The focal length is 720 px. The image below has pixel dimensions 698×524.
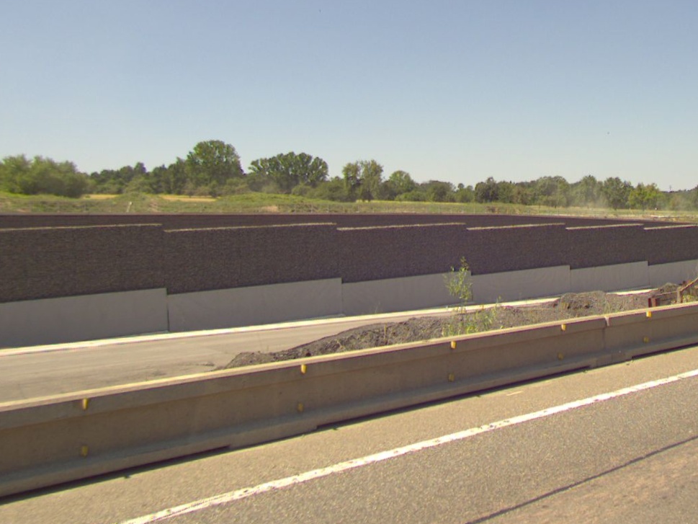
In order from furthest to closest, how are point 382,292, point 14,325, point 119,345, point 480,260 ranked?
point 480,260 > point 382,292 > point 14,325 > point 119,345

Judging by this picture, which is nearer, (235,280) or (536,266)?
(235,280)

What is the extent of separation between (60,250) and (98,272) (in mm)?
1888

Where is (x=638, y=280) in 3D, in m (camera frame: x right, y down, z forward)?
(23.86, 1.51, 56.75)

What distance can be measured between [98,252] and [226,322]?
710 centimetres

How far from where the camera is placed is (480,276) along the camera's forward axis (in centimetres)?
4755

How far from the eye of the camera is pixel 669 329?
8199 millimetres

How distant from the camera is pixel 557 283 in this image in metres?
51.6

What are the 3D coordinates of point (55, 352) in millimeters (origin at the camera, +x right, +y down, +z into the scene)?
(-10770, 3161, 28525)

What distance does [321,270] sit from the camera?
4159 cm

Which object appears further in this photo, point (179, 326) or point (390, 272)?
point (390, 272)

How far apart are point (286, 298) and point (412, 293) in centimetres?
860

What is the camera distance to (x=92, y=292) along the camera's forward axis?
1387 inches

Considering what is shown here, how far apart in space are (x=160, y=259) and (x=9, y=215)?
43717 mm

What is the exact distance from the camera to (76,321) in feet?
114

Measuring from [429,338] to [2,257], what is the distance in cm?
2266

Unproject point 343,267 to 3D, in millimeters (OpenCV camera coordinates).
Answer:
(-211, 305, 42395)

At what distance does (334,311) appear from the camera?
41.7 meters

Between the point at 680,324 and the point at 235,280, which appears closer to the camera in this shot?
the point at 680,324

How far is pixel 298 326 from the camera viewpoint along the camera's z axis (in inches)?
1348

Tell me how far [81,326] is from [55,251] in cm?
352

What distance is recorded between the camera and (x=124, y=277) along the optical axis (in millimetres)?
35983

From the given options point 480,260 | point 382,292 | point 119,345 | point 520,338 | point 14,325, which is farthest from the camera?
point 480,260
